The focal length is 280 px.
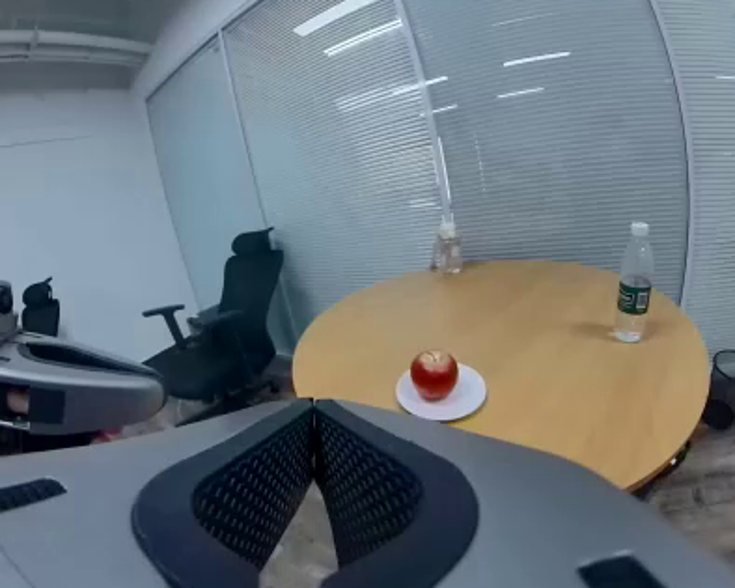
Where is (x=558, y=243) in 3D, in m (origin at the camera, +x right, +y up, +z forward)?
(0.807, 0.189, 1.095)

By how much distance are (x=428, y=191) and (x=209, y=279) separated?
5.710ft

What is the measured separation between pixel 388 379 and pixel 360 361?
92 mm

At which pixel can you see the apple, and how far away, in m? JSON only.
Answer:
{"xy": [435, 374], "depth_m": 0.440}

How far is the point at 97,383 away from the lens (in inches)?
3.91

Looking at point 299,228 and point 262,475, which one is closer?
point 262,475

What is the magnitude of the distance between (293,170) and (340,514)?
5.112ft

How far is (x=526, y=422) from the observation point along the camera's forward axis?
15.08 inches

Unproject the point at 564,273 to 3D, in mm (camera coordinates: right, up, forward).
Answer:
(633, 51, 843)

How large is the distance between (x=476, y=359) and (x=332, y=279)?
111.2cm

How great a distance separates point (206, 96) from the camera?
1408mm

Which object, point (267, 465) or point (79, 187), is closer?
point (267, 465)

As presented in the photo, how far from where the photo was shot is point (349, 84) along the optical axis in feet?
3.685

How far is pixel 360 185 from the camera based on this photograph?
1.306m

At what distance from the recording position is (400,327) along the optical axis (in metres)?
0.732

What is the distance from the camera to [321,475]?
104mm

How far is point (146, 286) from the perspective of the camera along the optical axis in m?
1.830

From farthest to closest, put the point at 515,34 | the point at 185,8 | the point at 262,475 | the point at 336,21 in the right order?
the point at 185,8 → the point at 336,21 → the point at 515,34 → the point at 262,475
